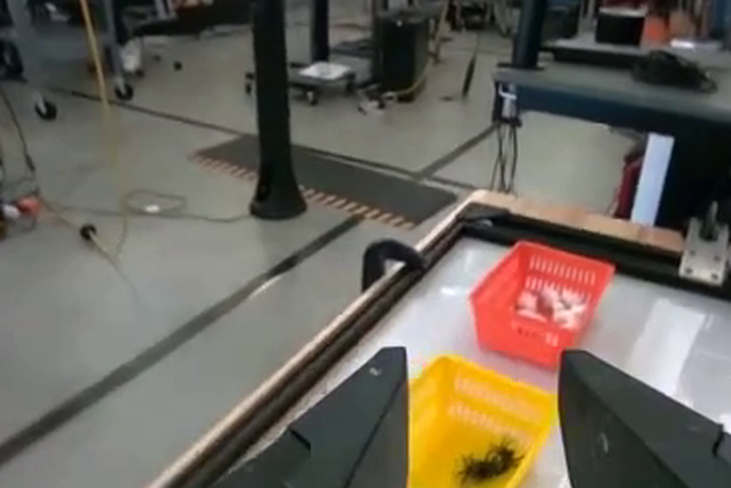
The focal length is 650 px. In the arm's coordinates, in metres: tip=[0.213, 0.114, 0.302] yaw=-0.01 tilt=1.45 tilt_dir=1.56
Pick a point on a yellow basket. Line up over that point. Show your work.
Yellow basket: pixel (477, 409)
Where the gripper would land: below the picture
Offset right in the picture ≈ 0.036 m
Offset up in the picture ≈ 0.333 m
Picture right, in the arm's axes = (cos(yaw), sin(yaw)) = (cos(-0.01), sin(-0.01)) = (1.000, -0.010)
Picture up, in the arm's axes = (-sin(yaw), cos(yaw)) = (0.010, 1.000)
Move = offset right * picture right + offset up * picture up = 0.036 * (1.000, -0.010) + 0.333 * (0.010, 1.000) = (0.039, 0.333) m
Target = tip + move = (0.213, 0.114) + (0.039, 0.333) = (0.252, 0.447) m
Length of the move = sqrt(0.039^2 + 0.333^2) = 0.335 m
Lined up already (within 0.02 m)? 0.335 >= 0.02, so no
